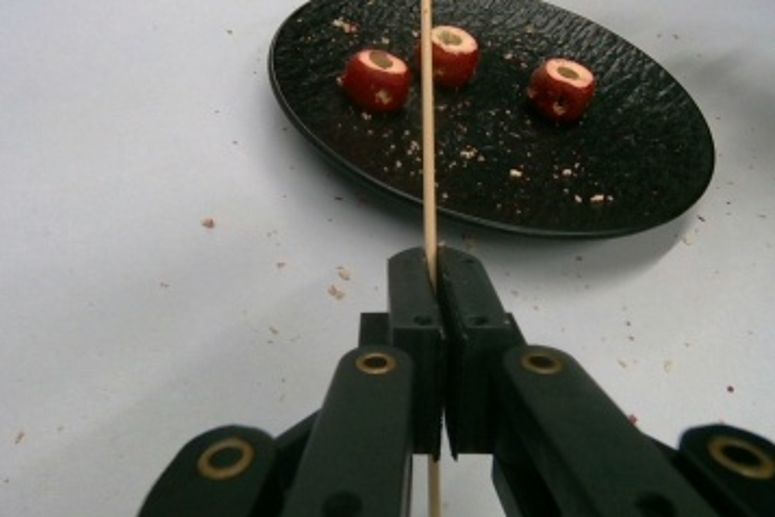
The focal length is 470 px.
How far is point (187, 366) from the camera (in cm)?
13.7
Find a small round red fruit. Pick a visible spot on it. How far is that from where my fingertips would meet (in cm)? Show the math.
Where the fingertips would meet: pixel (422, 292), depth ≈ 11.4 cm
Small round red fruit: pixel (374, 81), depth ≈ 20.0 cm
Ahead = object depth - fingertip depth = 20.0 - 11.4 = 8.6 cm
Right of the fingertips ≈ -1.3 cm
Down from the fingertips ≈ -8.4 cm
Straight-line distance = √(ahead² + right² + down²) = √(8.6² + (-1.3)² + (-8.4)²) = 12.1 cm
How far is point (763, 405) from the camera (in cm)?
15.5
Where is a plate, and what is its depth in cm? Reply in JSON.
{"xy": [591, 179], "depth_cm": 20.0}
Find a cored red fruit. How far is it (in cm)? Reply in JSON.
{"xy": [454, 44], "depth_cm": 23.4}
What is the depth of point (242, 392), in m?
0.14
